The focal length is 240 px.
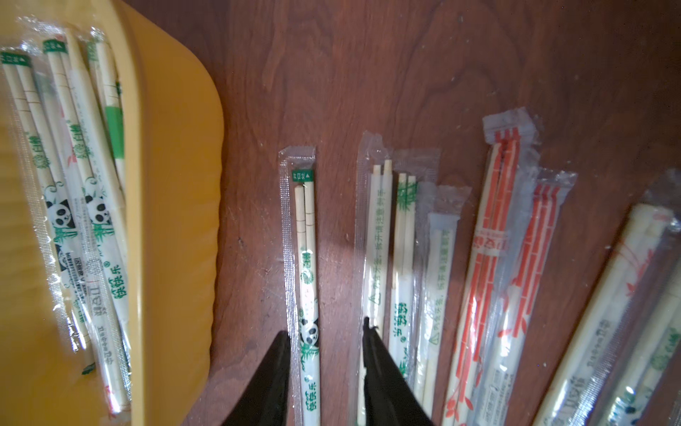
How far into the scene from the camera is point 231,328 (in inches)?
6.11

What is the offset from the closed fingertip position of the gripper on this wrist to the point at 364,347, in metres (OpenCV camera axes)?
(0.013, 0.003, 0.006)

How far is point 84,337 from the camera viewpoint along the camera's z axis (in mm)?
174

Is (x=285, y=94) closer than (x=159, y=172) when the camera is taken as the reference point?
No

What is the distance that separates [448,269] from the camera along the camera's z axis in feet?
0.39

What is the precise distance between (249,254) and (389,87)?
0.374 ft

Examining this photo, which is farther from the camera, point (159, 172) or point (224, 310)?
point (224, 310)

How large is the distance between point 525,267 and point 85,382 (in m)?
0.29

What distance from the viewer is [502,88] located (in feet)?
0.34

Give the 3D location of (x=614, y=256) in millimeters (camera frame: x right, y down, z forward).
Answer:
(128, 19, 108)

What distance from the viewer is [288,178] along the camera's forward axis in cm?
13.0

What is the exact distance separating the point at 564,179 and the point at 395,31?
0.322 ft

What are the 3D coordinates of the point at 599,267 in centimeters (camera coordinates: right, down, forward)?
(12.4, 2.5, 11.1)

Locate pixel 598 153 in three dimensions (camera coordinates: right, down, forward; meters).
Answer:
(0.116, -0.023, 0.103)

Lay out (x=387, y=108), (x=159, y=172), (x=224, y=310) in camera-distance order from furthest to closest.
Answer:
(x=224, y=310) → (x=387, y=108) → (x=159, y=172)

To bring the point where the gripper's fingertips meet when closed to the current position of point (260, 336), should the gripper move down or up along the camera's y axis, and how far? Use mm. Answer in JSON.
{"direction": "down", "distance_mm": 24}

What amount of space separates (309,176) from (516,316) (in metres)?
0.12

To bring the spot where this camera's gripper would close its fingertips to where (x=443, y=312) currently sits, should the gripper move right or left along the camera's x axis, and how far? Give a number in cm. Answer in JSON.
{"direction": "right", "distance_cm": 5.7}

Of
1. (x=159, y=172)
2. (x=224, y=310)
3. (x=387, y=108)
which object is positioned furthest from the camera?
(x=224, y=310)

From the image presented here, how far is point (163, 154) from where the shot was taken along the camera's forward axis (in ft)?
0.30

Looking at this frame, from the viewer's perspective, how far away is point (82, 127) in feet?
0.45

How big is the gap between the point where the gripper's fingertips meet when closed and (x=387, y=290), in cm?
4.7

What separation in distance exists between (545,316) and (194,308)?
0.18m

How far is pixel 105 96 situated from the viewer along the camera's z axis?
132mm

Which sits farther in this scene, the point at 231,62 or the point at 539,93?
the point at 231,62

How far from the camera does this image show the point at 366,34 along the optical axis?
0.364 feet

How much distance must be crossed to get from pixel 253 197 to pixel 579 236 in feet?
0.53
